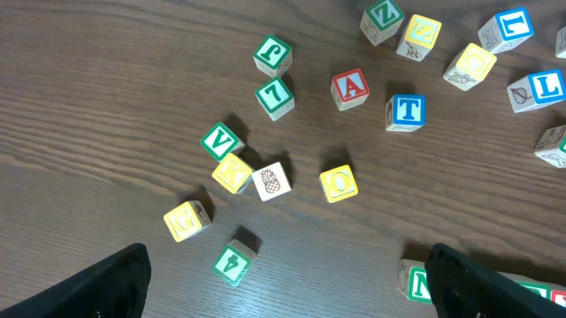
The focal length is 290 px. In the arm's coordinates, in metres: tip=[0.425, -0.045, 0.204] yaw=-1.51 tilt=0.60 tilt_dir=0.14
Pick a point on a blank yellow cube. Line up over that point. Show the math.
Blank yellow cube: at (187, 220)
Where the gripper would land: (294, 220)
Offset right in the picture ≈ -0.103 m
Offset up in the picture ≈ -0.001 m
Picture right, in the arm's axes = (cos(yaw), sin(yaw)) = (cos(-1.51), sin(-1.51)) = (0.061, -0.998)
Picture up, in the arm's axes = (-sin(yaw), cos(yaw)) = (0.998, 0.061)
Move = offset right × picture right + offset up × picture up = -0.103 × (0.061, -0.998) + (-0.001) × (0.998, 0.061) = (-0.007, 0.103) m
New position = tip + move = (0.425, -0.045) + (-0.007, 0.103) = (0.418, 0.058) m
Distance to move = √((-0.007)² + 0.103²) = 0.103 m
Lined up before moving (within 0.02 m)? 0.103 ≥ 0.02, so no
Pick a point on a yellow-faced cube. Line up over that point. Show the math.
Yellow-faced cube: at (337, 179)
Where the gripper would land: (294, 220)
Offset right in the picture ≈ 0.042 m
Offset up in the picture ≈ 0.041 m
Picture right, in the arm's axes = (cos(yaw), sin(yaw)) = (cos(-1.51), sin(-1.51)) = (0.061, -0.998)
Picture up, in the arm's axes = (-sin(yaw), cos(yaw)) = (0.998, 0.061)
Move = offset right × picture right + offset up × picture up = 0.042 × (0.061, -0.998) + 0.041 × (0.998, 0.061) = (0.043, -0.039) m
New position = tip + move = (0.425, -0.045) + (0.043, -0.039) = (0.468, -0.084) m
Distance to move = √(0.043² + (-0.039)²) = 0.058 m
Lined up before moving (within 0.02 m)? 0.058 ≥ 0.02, so no
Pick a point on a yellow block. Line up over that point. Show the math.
Yellow block: at (423, 26)
Where the gripper would land: (294, 220)
Offset right in the picture ≈ 0.128 m
Offset up in the picture ≈ 0.195 m
Picture right, in the arm's axes = (cos(yaw), sin(yaw)) = (cos(-1.51), sin(-1.51)) = (0.061, -0.998)
Picture up, in the arm's axes = (-sin(yaw), cos(yaw)) = (0.998, 0.061)
Move = offset right × picture right + offset up × picture up = 0.128 × (0.061, -0.998) + 0.195 × (0.998, 0.061) = (0.202, -0.116) m
New position = tip + move = (0.425, -0.045) + (0.202, -0.116) = (0.627, -0.161) m
Distance to move = √(0.202² + (-0.116)²) = 0.233 m
Lined up before moving (within 0.02 m)? 0.233 ≥ 0.02, so no
